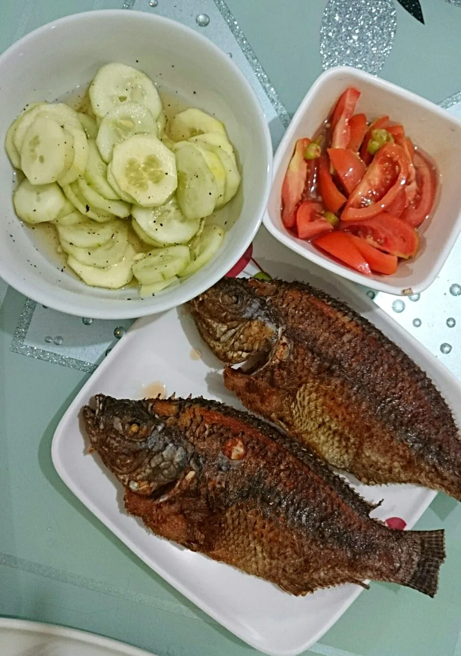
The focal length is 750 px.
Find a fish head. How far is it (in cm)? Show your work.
Position in the image: (136, 444)
Endpoints: (85, 406), (179, 479)
Span in the image = √((179 - 85)² + (479 - 406)²) = 119 px
Actual span ≈ 7.0 cm
Depth = focal length × actual span / span in the image = 750 × 7.0 / 119 = 44.1 cm
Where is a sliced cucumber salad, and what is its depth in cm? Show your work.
Position in the image: (124, 182)
Endpoints: (22, 113), (221, 245)
Span in the image = √((221 - 22)² + (245 - 113)²) = 239 px
Actual span ≈ 13.5 cm
Depth = focal length × actual span / span in the image = 750 × 13.5 / 239 = 42.4 cm
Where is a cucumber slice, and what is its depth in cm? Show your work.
Position in the image: (195, 183)
Endpoints: (187, 144), (201, 218)
Span in the image = √((201 - 187)² + (218 - 144)²) = 75 px
Actual span ≈ 4.2 cm
Depth = focal length × actual span / span in the image = 750 × 4.2 / 75 = 42.0 cm
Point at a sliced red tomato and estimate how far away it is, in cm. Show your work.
Position in the image: (294, 183)
Endpoints: (286, 227), (302, 139)
Span in the image = √((302 - 286)² + (227 - 139)²) = 89 px
Actual span ≈ 5.5 cm
Depth = focal length × actual span / span in the image = 750 × 5.5 / 89 = 46.3 cm
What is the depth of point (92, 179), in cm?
41.8
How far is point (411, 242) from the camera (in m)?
0.462
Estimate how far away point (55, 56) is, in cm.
40.9
